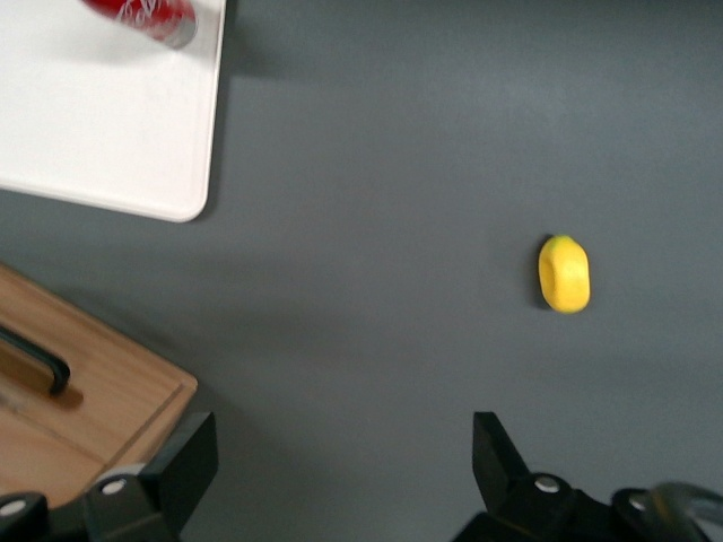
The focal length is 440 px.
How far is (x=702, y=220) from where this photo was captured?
47.6 centimetres

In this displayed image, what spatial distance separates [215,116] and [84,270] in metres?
0.24

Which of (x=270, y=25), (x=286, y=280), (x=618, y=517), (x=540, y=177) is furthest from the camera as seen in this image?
(x=286, y=280)

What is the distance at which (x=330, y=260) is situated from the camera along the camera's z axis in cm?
49.8

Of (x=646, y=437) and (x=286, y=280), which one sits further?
(x=646, y=437)

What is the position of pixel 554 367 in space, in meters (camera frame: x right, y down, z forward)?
(0.227, 0.117, 0.526)

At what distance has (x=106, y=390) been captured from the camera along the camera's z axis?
0.45m

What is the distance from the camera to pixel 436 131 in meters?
0.46

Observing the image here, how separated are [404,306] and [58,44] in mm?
461

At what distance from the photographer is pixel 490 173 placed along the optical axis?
18.42 inches

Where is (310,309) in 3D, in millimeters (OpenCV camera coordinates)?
(-67, 45, 515)

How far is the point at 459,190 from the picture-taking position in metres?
0.47

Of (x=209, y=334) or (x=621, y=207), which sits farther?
(x=209, y=334)

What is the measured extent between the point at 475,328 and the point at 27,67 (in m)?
0.56

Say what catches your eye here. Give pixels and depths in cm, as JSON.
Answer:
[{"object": "bottle", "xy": [146, 17], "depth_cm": 36.5}]

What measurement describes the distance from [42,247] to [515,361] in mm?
576

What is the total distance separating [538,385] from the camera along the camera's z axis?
53.3cm

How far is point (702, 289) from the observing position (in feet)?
1.63
